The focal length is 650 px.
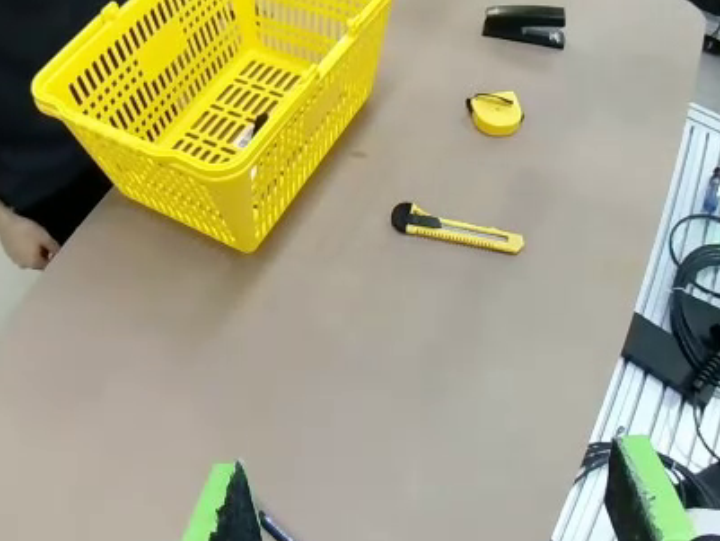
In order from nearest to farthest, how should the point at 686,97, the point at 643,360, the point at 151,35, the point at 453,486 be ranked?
the point at 453,486 → the point at 151,35 → the point at 643,360 → the point at 686,97

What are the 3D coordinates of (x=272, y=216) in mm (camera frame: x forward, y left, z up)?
(670, 91, 56)

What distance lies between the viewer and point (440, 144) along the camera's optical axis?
76.2 cm

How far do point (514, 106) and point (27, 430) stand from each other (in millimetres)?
662

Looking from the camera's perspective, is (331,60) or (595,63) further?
(595,63)

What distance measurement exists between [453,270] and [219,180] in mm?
275

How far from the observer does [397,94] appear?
0.805 metres

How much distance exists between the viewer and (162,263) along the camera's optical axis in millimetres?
682

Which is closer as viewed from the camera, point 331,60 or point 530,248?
point 331,60

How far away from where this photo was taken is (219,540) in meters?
0.113

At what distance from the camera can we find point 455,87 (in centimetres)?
81.3

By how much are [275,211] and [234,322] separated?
12.2 cm

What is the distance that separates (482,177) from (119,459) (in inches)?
19.57

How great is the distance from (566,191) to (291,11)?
1.320ft

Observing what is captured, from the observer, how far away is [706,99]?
2.037 m

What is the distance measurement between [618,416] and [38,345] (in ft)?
2.205

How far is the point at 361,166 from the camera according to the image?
2.446 feet

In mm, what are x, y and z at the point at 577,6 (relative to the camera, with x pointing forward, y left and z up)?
(916, -335, 411)

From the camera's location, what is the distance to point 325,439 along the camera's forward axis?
1.925ft

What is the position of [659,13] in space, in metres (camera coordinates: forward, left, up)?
(0.918, -0.482, 0.416)

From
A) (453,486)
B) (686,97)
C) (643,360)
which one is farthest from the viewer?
(686,97)

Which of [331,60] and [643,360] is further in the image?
[643,360]

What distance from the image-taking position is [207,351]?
2.070 ft
